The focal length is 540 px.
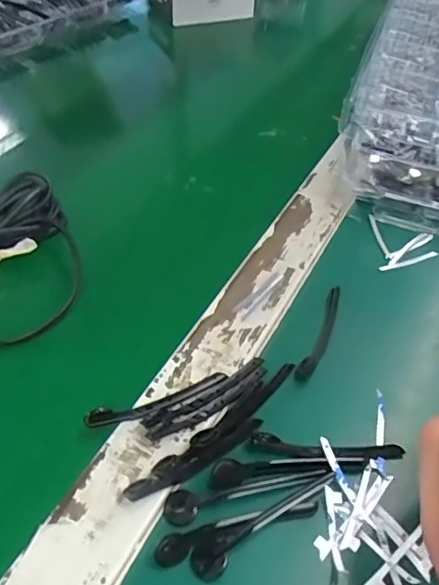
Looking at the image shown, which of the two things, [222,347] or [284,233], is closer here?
[222,347]

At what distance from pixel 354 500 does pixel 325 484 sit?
15mm

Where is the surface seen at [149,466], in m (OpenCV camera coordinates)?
(-0.032, 0.081, 0.252)

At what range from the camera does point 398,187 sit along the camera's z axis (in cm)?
38.6

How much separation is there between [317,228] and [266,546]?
21.8 centimetres

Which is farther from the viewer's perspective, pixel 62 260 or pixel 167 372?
pixel 62 260

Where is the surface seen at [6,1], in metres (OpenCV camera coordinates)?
(-0.246, -0.336, 0.620)

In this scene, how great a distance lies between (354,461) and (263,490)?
47mm

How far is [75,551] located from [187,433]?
0.07 meters

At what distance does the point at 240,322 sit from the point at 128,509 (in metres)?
0.12

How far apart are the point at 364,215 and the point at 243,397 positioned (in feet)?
0.60

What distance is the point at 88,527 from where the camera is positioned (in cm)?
23.2

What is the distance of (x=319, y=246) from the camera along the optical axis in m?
0.37

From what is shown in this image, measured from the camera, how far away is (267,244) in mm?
366

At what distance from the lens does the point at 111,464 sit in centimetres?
25.2

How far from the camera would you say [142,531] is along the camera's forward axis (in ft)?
0.77

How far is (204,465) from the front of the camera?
251 mm

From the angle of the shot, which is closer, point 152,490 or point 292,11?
point 152,490

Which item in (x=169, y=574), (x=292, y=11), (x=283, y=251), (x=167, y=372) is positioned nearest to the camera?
(x=169, y=574)

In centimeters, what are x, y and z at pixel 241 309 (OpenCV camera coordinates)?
(1.3, 1.0, 32.2)

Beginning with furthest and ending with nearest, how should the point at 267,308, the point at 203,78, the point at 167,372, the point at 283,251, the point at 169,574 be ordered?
the point at 203,78, the point at 283,251, the point at 267,308, the point at 167,372, the point at 169,574

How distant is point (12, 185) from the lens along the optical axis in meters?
0.35

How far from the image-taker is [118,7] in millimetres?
640
